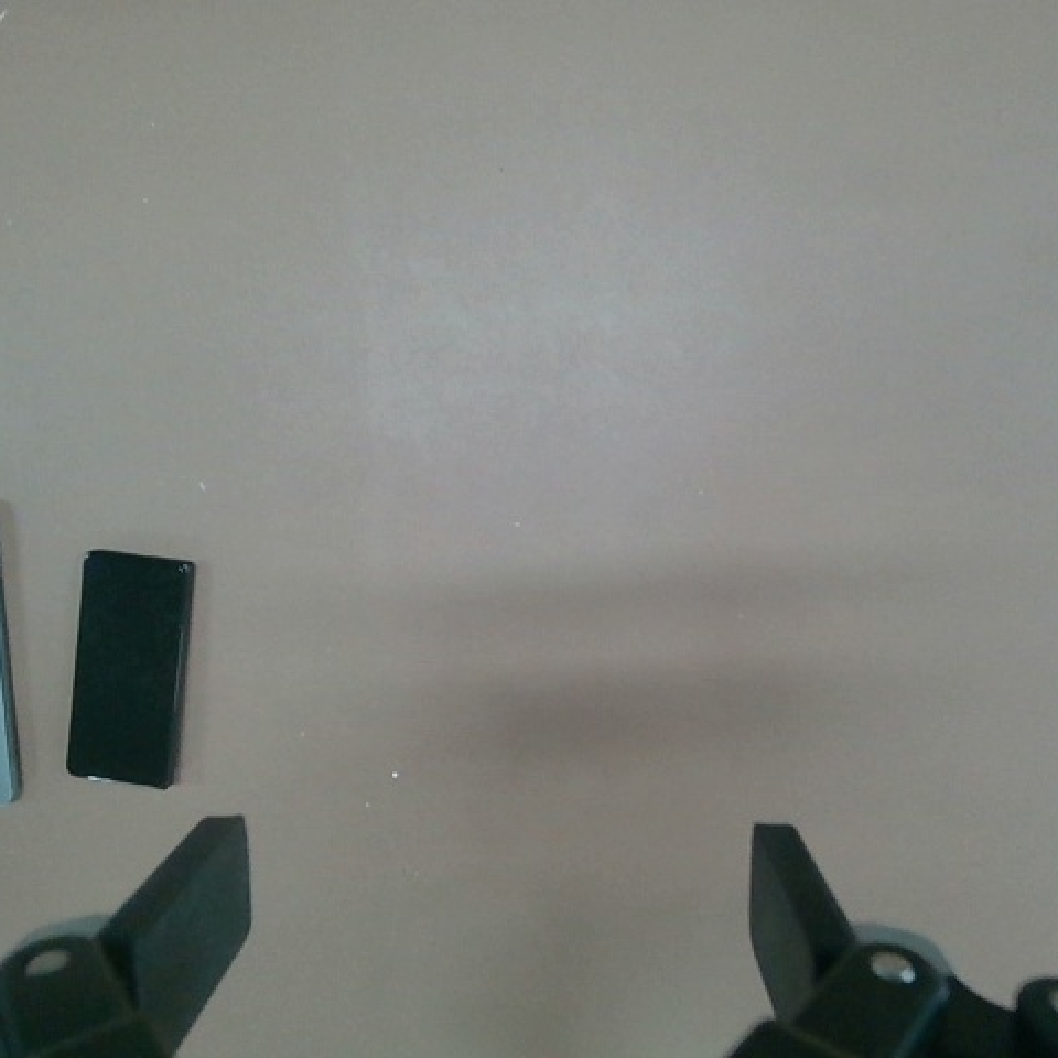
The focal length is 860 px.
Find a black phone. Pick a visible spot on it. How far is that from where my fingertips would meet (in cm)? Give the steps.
Where the fingertips would meet: at (509, 843), depth: about 16.4 cm
Black phone: at (133, 666), depth: about 56.9 cm
Ahead = object depth - fingertip depth = 56.9 - 16.4 = 40.5 cm
Right of the fingertips: about -27.9 cm
Down from the fingertips: about 3.0 cm
Distance = sqrt(ahead^2 + right^2 + down^2) = sqrt(40.5^2 + (-27.9)^2 + 3.0^2) = 49.3 cm
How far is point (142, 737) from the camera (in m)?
0.573
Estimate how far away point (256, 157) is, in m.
0.542
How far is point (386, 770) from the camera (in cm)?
58.5
